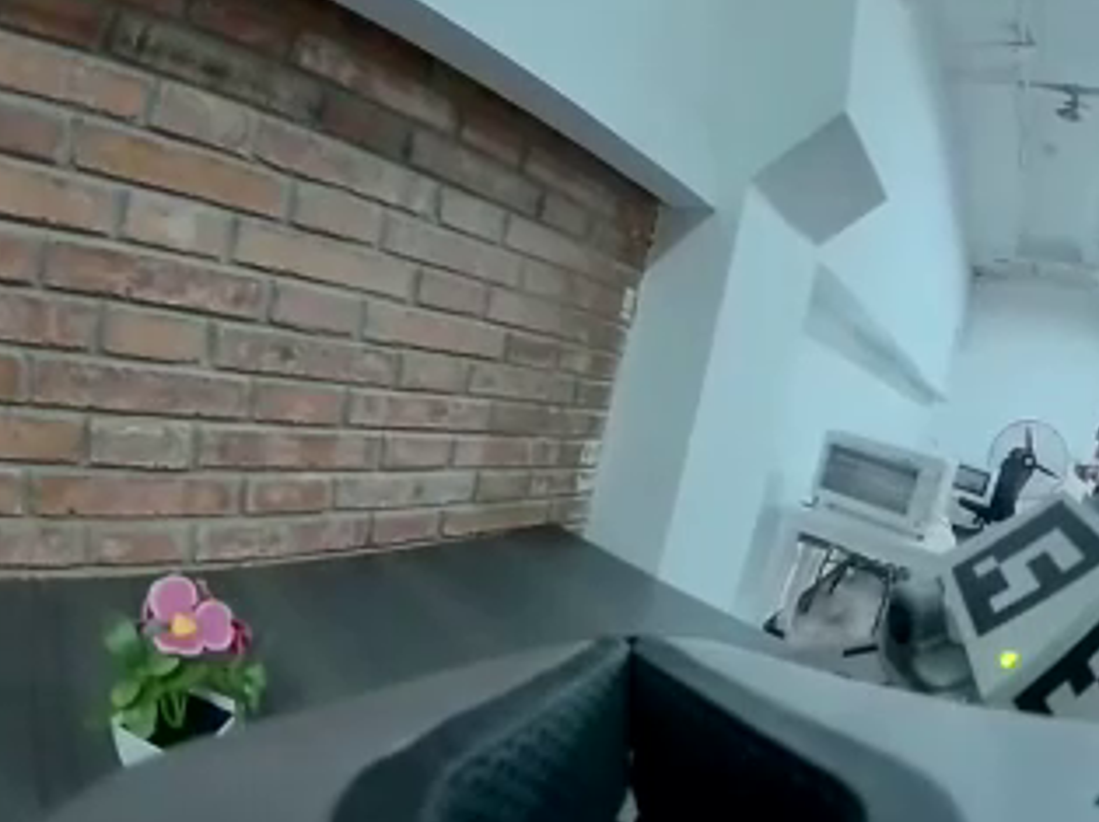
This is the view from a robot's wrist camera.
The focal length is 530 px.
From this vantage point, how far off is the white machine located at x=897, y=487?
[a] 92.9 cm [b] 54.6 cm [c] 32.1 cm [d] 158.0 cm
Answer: d
